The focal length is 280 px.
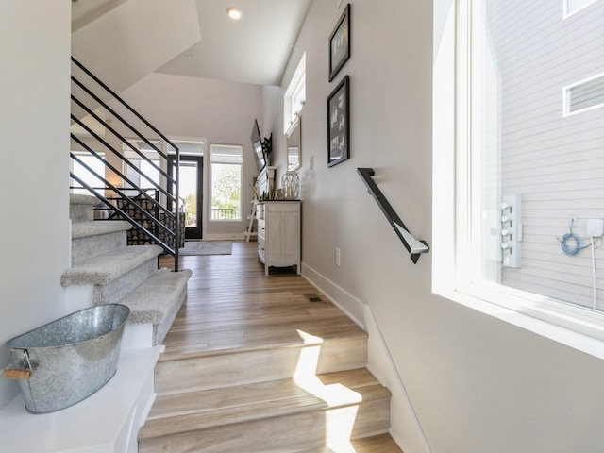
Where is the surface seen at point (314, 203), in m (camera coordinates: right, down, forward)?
(0.13, -0.23, 2.73)

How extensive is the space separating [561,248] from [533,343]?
0.89 ft

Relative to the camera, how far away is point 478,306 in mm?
927

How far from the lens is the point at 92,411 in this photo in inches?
36.5

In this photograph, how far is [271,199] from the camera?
3471 mm

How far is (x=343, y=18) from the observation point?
1994 millimetres

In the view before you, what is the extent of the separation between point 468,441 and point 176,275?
1966 mm

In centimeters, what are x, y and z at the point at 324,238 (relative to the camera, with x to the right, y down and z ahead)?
(20, 11, 248)

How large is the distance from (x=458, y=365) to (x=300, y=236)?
2319 millimetres

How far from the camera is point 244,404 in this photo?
4.03ft

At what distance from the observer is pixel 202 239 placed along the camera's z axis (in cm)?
707

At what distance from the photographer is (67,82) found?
1303 millimetres

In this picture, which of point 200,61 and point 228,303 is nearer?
point 228,303

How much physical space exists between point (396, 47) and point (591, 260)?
1.19 meters

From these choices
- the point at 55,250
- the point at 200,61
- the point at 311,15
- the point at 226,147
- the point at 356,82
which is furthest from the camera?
the point at 226,147

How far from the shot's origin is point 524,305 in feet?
2.75

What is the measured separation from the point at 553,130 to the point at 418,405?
112cm

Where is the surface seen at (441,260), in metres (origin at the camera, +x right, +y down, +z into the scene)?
(0.56, 0.14, 1.10)

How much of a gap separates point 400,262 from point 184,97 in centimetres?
746

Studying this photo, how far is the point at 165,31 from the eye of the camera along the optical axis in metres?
2.59

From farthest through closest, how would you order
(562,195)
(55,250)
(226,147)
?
1. (226,147)
2. (55,250)
3. (562,195)

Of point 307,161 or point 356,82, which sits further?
point 307,161

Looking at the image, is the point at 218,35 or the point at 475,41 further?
the point at 218,35
